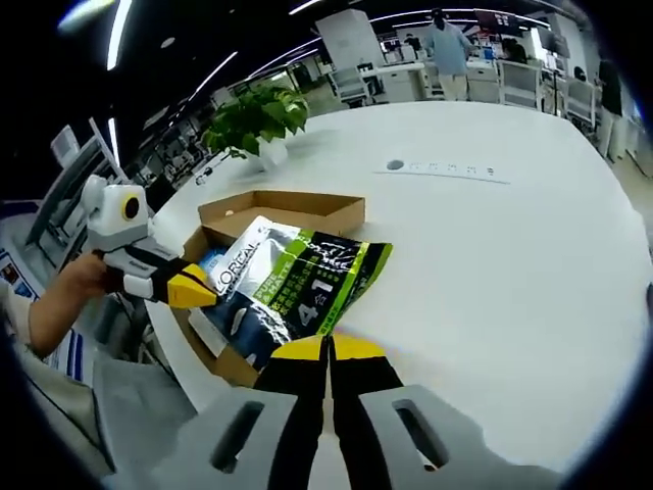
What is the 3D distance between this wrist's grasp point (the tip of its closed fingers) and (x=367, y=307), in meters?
0.133

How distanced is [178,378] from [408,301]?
0.414 meters

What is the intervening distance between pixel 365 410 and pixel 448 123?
71.5cm

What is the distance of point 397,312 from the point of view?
234 millimetres

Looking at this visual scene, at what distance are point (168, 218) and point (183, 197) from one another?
0.723ft

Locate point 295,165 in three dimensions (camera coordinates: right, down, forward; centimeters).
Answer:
(-10.1, -23.7, 64.1)

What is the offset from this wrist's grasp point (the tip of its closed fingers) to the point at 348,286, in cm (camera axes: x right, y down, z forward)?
(0.3, -2.4, 1.8)

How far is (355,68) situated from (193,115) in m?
5.152

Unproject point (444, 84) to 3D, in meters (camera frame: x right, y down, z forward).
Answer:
(1.351, -1.823, 1.721)

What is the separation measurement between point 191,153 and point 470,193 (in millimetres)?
7000

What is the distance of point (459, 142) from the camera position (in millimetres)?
422

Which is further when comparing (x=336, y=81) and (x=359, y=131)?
(x=336, y=81)

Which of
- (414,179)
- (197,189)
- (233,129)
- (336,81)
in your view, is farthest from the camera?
(336,81)

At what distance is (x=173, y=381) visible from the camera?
0.879 ft

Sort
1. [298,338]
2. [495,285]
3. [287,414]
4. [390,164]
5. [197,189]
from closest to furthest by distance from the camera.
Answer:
[287,414] < [298,338] < [495,285] < [390,164] < [197,189]

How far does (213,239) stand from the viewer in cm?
40.7

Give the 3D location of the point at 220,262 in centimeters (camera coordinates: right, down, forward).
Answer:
(-10.6, 2.1, 19.5)

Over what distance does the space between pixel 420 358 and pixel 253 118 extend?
0.693 metres

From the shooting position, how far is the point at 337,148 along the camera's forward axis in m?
0.620

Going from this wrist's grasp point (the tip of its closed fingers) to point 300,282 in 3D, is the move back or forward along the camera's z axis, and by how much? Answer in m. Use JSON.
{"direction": "forward", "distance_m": 0.034}

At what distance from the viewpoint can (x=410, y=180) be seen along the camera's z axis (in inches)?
15.26

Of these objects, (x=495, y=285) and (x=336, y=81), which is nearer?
(x=495, y=285)

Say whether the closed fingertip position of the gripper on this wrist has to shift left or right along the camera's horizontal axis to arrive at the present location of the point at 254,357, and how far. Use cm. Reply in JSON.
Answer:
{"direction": "left", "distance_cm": 6.8}

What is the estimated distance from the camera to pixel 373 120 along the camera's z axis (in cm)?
69.8

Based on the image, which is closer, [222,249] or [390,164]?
[222,249]

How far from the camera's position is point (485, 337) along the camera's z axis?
0.556 feet

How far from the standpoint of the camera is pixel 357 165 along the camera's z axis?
0.497 m
